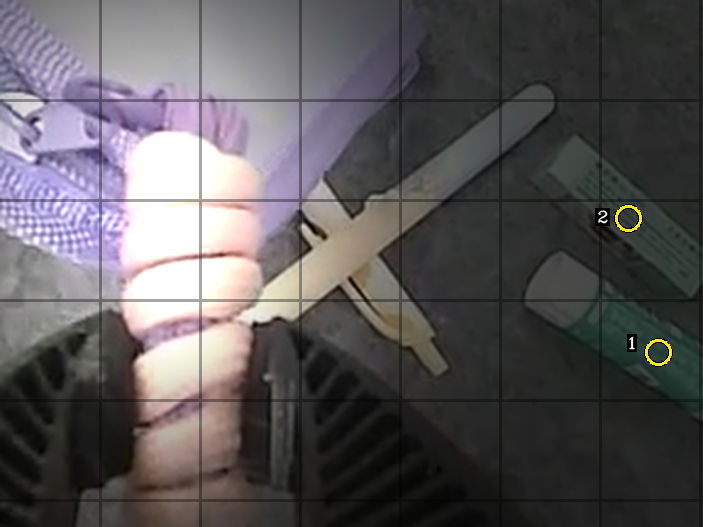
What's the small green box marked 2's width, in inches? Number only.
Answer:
0.8
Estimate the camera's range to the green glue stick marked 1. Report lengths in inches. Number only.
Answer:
12.7
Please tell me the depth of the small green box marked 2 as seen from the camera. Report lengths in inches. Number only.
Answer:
13.3
